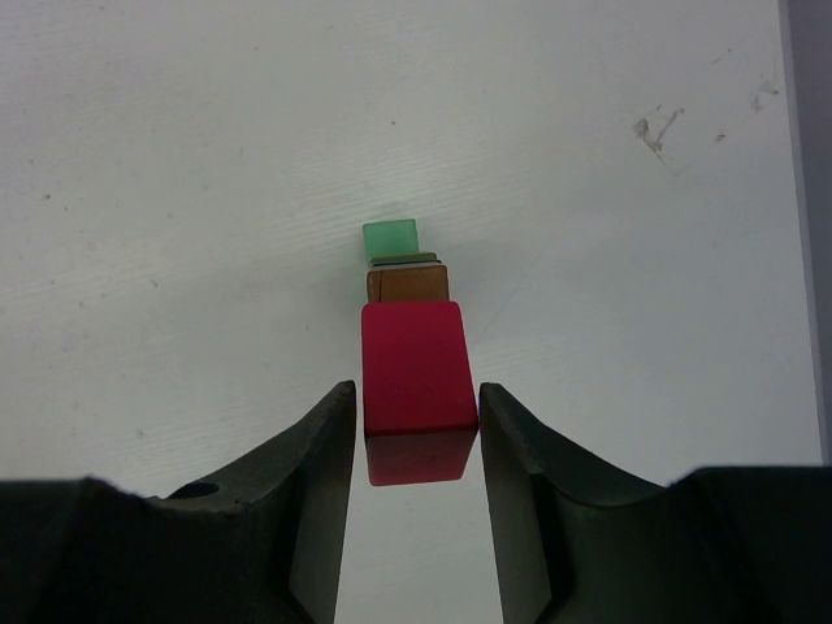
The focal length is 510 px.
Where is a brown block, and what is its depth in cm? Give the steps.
Position in the image: (423, 282)
Edge pixels: (367, 284), (447, 282)
Apparent size = sqrt((447 - 367)^2 + (284 - 282)^2) = 80 px
Physical size ≈ 2.9 cm
Distance from the camera = focal length * physical size / apparent size = 510 * 2.9 / 80 = 18.5 cm
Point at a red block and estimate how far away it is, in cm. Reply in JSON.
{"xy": [420, 406], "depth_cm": 13.7}
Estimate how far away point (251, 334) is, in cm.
31.1
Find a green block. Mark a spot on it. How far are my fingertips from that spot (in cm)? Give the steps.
Where the fingertips would meet: pixel (421, 381), depth ≈ 14.9 cm
Green block: pixel (385, 237), depth ≈ 28.4 cm
Ahead = object depth - fingertip depth = 28.4 - 14.9 = 13.5 cm
Right of the fingertips ≈ -2.1 cm
Down from the fingertips ≈ -6.4 cm
Distance = sqrt(ahead^2 + right^2 + down^2) = sqrt(13.5^2 + (-2.1)^2 + (-6.4)^2) = 15.1 cm
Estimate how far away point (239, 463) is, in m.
0.09
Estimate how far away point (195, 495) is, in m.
0.07
